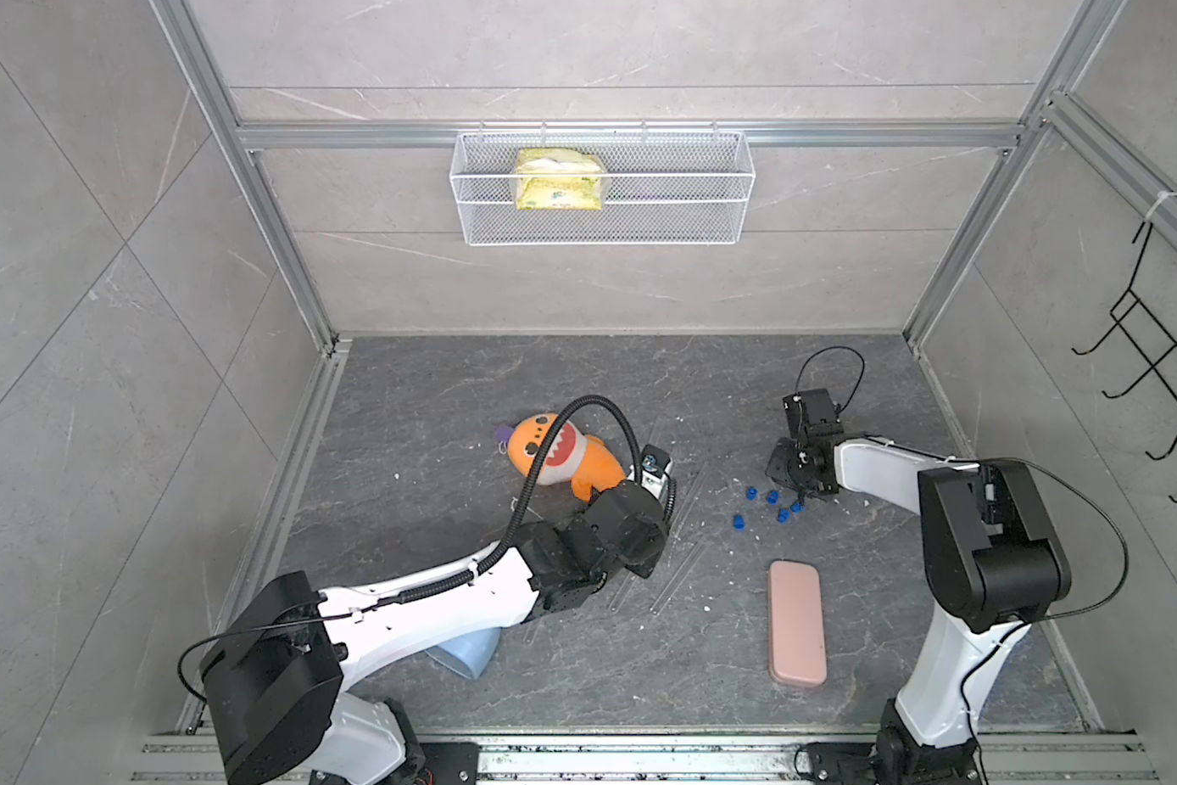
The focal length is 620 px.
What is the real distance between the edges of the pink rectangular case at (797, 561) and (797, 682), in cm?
16.5
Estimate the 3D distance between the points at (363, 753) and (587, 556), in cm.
27.7
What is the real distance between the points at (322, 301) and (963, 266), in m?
1.202
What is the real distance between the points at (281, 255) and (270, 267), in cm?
3.2
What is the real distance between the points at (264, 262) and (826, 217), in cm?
97.3
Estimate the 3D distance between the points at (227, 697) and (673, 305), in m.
0.970
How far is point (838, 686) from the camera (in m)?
0.827
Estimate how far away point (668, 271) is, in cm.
116.0
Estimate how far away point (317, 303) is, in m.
1.190
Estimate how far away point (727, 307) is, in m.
1.227
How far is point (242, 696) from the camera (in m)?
0.446
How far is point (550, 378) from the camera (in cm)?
117.0
